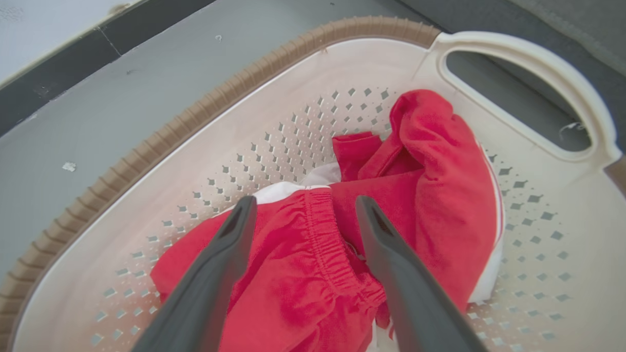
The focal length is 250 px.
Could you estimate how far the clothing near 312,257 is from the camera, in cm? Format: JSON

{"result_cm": 14.5}

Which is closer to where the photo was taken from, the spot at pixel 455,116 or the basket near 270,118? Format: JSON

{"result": "spot at pixel 455,116"}

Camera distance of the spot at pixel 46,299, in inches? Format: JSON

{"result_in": 4.5}

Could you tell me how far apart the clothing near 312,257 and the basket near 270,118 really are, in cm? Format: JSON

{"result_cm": 9.5}

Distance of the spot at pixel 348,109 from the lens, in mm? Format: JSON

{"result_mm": 204}

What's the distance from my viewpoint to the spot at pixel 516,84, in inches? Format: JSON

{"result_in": 11.5}

